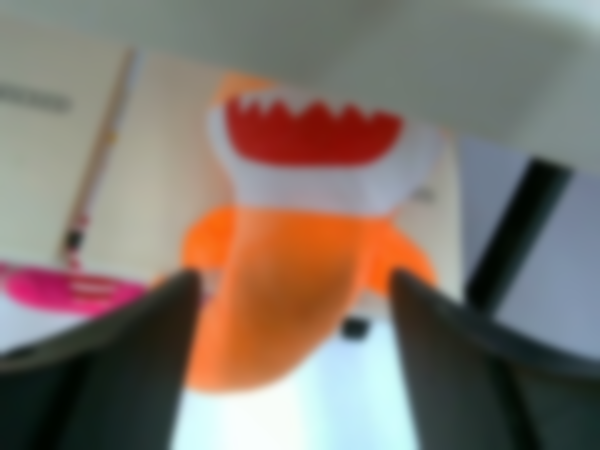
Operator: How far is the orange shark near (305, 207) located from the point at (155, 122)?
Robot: Somewhere around 4.9 inches.
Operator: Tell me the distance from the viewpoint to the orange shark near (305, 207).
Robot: Depth: 6.7 inches.
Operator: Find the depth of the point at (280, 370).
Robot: That's 7.0 inches.
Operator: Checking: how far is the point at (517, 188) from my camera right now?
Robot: Depth: 9.8 inches.
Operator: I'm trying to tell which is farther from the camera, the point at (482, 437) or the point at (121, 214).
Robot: The point at (121, 214) lies farther out.
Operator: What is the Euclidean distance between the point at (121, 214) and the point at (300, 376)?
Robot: Looks like 11.8 inches.
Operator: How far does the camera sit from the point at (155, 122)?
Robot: About 9.4 inches from the camera.
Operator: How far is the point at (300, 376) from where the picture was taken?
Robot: Estimated at 17.4 inches.
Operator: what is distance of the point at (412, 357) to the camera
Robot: 4.7 inches or so.
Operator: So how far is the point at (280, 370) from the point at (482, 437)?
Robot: I get 4.5 inches.
